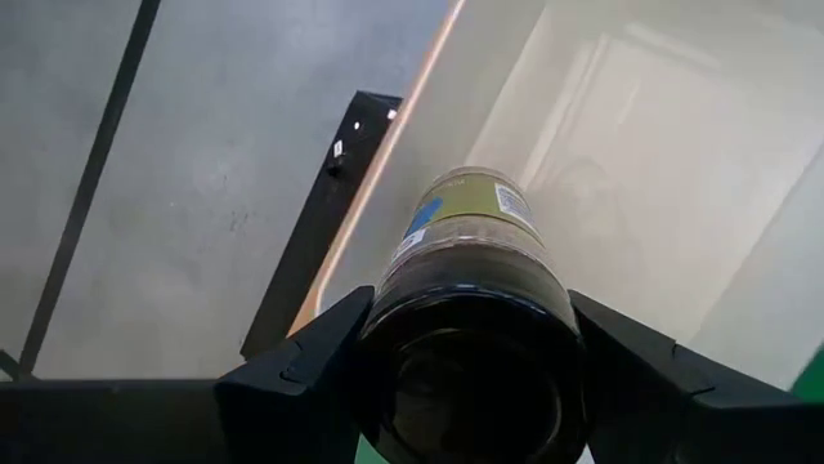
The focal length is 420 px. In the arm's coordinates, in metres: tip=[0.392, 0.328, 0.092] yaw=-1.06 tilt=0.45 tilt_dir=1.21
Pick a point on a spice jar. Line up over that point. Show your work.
Spice jar: pixel (473, 276)
Going straight down, the gripper lands at: (454, 309)
Error right in the image: about 0.010 m
Error up in the image: about 0.012 m
Image right, in the arm's axes = (cos(yaw), sin(yaw)) = (cos(-1.06), sin(-1.06)) = (0.489, -0.872)
Image up, in the arm's axes = (-sin(yaw), cos(yaw)) = (0.872, 0.489)
Move = error right * image right + error up * image up = 0.010 * (0.489, -0.872) + 0.012 * (0.872, 0.489) = (0.015, -0.003) m
Target = tip + move = (0.392, 0.328) + (0.015, -0.003) = (0.407, 0.325) m
Length of the move = sqrt(0.015^2 + (-0.003)^2) = 0.015 m
Already lined up (within 0.02 m)? 0.015 < 0.02, so yes
